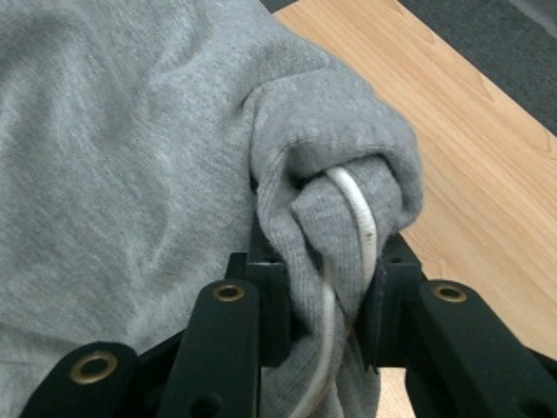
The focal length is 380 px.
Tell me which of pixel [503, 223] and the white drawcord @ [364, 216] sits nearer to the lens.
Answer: The white drawcord @ [364, 216]
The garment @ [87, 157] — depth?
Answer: 106 mm
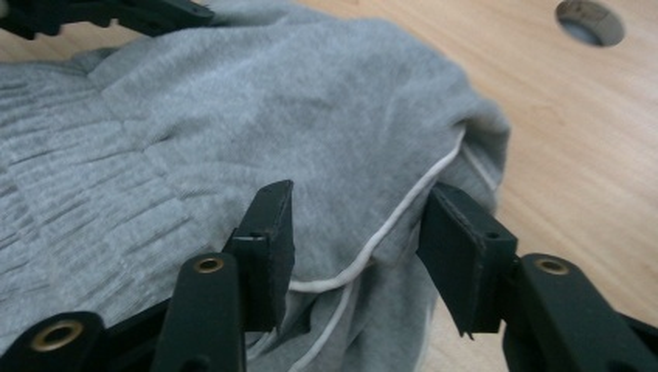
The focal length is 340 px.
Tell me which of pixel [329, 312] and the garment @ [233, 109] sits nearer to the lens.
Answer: Pixel [329, 312]
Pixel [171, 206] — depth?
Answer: 129 mm
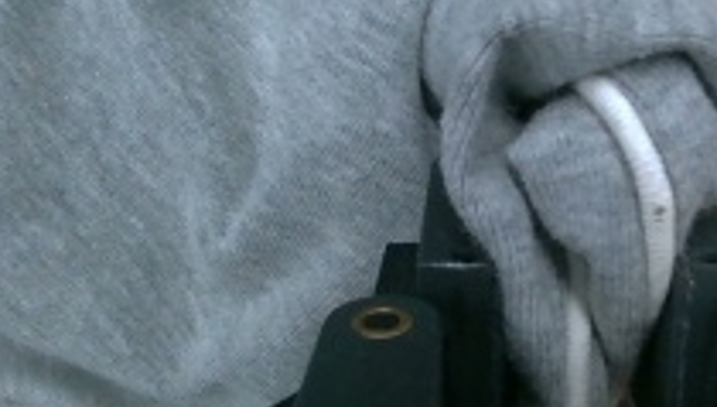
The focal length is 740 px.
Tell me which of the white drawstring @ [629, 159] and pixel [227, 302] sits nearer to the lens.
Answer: The white drawstring @ [629, 159]
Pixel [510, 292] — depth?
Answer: 80 mm
